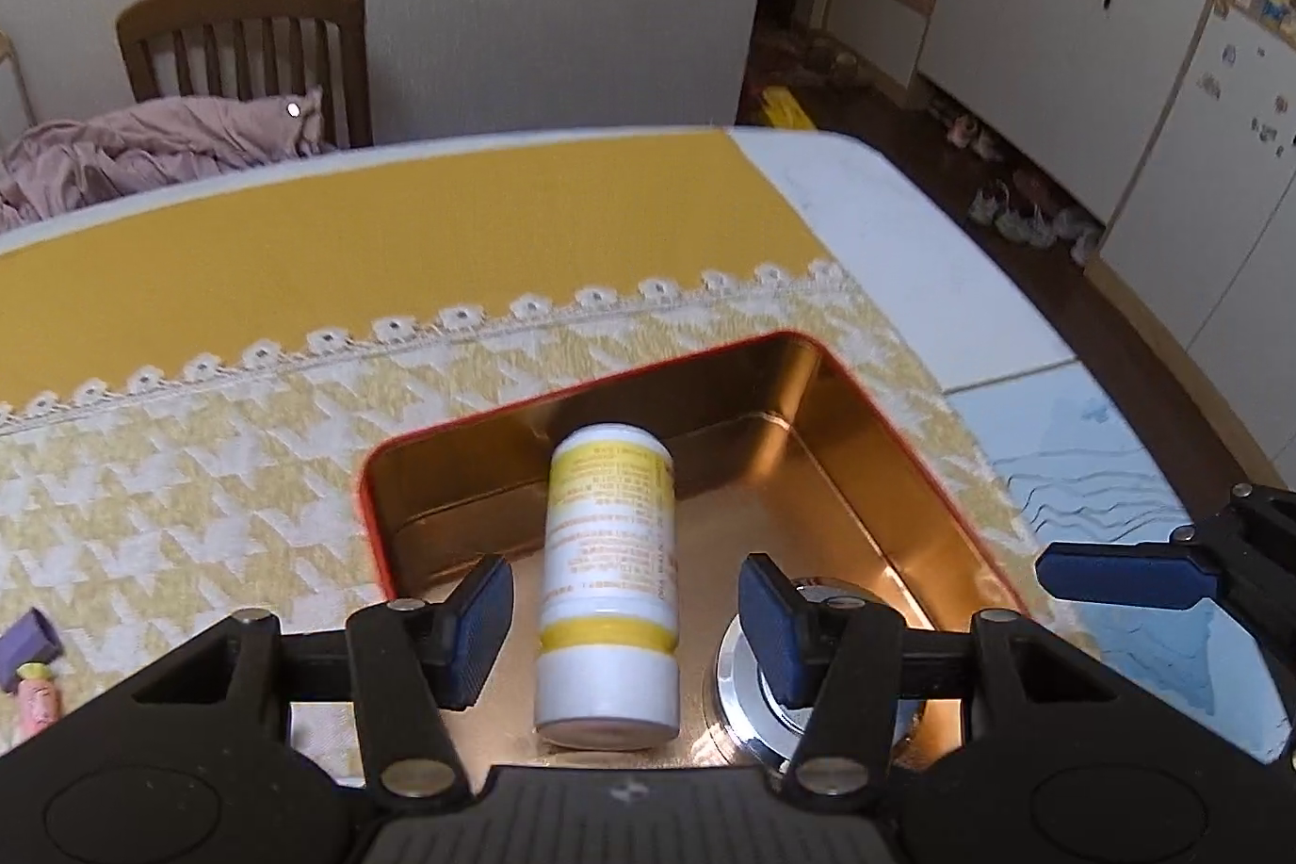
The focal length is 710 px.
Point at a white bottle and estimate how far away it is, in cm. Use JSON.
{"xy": [609, 627], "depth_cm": 20.0}
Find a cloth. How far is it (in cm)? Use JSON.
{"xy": [59, 167], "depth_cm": 64.0}
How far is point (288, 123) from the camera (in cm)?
72.0
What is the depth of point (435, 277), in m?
0.37
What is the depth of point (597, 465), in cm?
23.9
